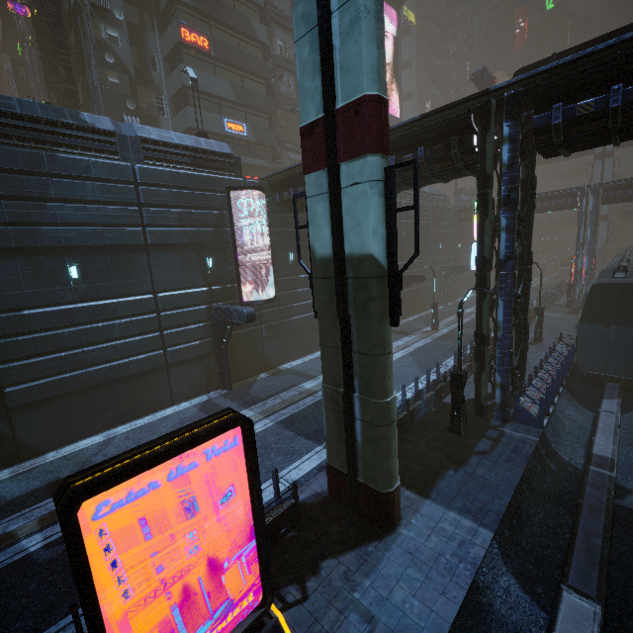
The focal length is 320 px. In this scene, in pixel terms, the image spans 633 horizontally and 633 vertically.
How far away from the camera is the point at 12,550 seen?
28.0 ft

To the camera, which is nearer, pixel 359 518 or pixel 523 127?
pixel 359 518

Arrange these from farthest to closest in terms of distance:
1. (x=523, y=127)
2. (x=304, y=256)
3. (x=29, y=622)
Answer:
(x=304, y=256), (x=523, y=127), (x=29, y=622)

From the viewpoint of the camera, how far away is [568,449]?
1216cm

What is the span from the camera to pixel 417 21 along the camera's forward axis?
216 ft

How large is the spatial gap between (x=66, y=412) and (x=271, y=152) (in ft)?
91.9

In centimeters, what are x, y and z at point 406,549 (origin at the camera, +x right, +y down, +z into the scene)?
(218, 567, 770)

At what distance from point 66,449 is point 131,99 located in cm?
2444

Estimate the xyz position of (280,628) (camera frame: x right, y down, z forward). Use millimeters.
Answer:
(-625, 5403, 5480)

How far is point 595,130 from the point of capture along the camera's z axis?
9727mm

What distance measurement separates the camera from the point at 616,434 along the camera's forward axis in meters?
12.1

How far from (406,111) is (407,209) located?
251 feet

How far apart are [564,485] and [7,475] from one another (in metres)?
19.9

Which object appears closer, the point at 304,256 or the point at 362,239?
the point at 362,239

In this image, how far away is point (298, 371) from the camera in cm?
2039

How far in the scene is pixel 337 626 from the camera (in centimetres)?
621

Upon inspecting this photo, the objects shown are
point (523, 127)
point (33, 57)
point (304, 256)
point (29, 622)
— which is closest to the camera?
point (29, 622)

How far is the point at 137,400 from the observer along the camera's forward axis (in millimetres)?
15516

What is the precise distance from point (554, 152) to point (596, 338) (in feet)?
33.6

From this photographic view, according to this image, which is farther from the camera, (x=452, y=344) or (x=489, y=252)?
(x=452, y=344)

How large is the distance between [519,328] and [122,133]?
2019 cm

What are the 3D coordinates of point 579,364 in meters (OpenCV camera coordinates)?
(13.92, 2.54, 16.78)

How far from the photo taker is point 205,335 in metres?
17.5
